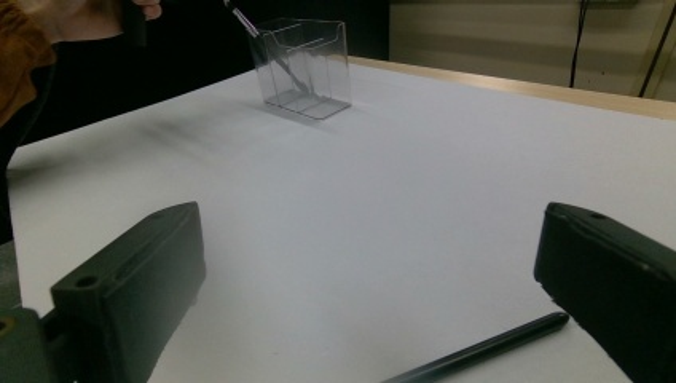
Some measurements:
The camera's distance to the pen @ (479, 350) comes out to 0.168m.
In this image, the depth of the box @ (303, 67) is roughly 0.394m.
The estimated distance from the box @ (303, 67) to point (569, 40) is 1.298m.
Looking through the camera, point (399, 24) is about 1.681m away.
